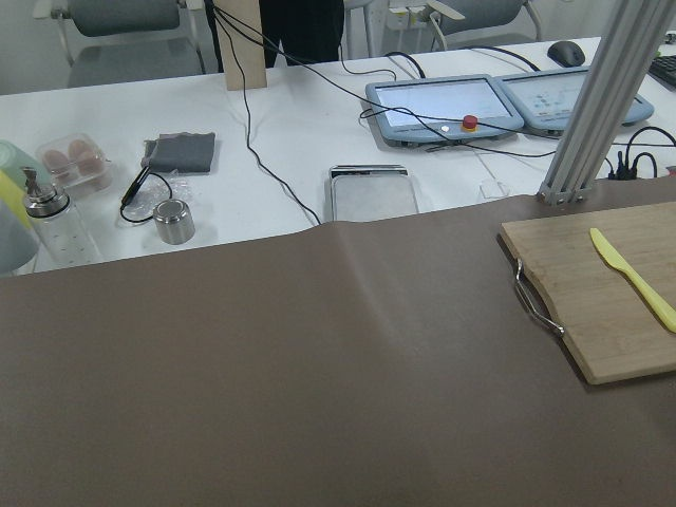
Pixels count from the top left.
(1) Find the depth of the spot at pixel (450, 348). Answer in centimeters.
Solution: 55.3 cm
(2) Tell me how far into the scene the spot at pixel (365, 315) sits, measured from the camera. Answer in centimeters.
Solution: 58.3 cm
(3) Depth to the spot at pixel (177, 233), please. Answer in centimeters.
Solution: 78.8 cm
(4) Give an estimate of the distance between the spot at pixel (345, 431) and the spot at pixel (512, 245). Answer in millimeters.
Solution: 332 mm
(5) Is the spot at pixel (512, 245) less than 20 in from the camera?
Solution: no
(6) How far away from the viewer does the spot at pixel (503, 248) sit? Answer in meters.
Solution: 0.659 m
